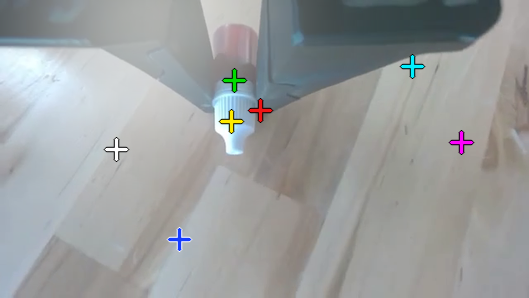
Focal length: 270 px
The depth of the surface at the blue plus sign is 3 inches.
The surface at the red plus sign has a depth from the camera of 4 inches.
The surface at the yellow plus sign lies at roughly 3 inches from the camera.
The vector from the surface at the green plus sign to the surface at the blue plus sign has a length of 2 inches.
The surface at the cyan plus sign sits 4 inches from the camera.
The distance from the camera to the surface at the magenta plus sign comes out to 3 inches.
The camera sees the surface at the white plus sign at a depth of 4 inches.
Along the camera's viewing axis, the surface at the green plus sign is 3 inches out.
